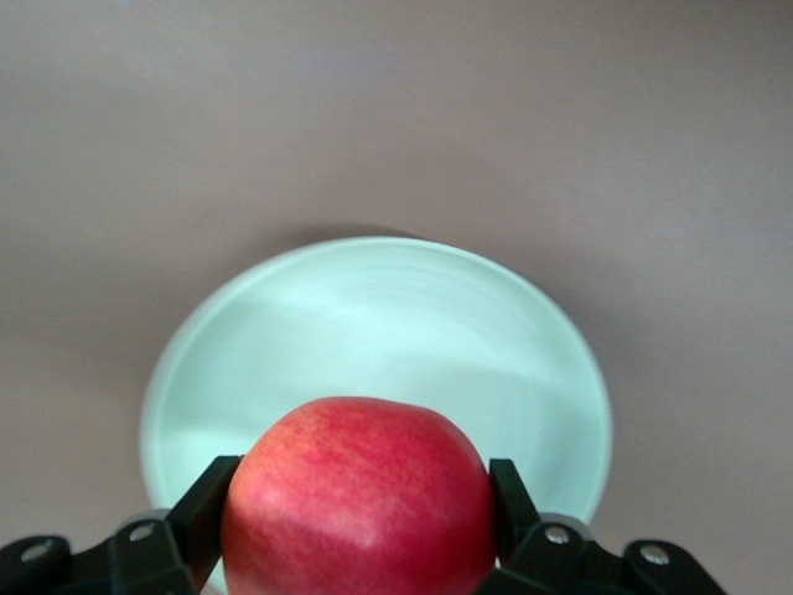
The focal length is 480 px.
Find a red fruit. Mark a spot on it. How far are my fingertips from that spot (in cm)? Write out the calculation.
Where the fingertips would meet: at (368, 474), depth ~ 16.4 cm
Red fruit: at (362, 495), depth ~ 11.6 cm
Forward = object depth - fingertip depth = 11.6 - 16.4 = -4.8 cm
Right of the fingertips ~ 0.2 cm
Down from the fingertips ~ -1.2 cm
Straight-line distance = sqrt(forward**2 + right**2 + down**2) = sqrt((-4.8)**2 + 0.2**2 + (-1.2)**2) = 5.0 cm
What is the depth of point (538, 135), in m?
0.218
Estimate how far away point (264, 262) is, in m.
0.229
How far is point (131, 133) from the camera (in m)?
0.211
